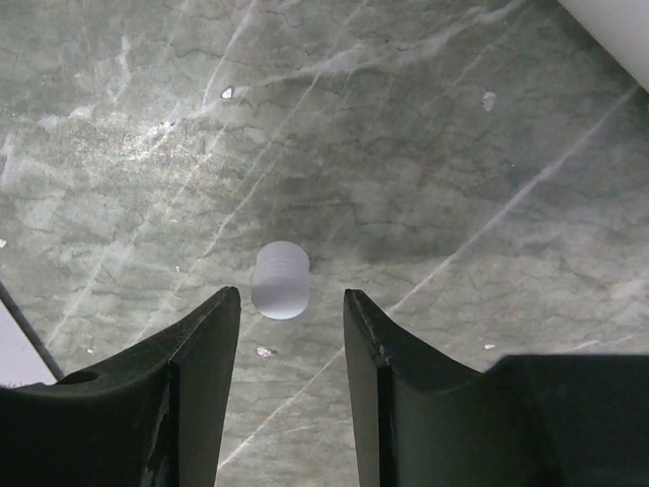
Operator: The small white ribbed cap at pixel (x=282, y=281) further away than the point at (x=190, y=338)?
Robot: Yep
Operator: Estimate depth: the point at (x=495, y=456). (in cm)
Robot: Its depth is about 3.8 cm.
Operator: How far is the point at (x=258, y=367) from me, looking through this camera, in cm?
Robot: Roughly 19.6 cm.
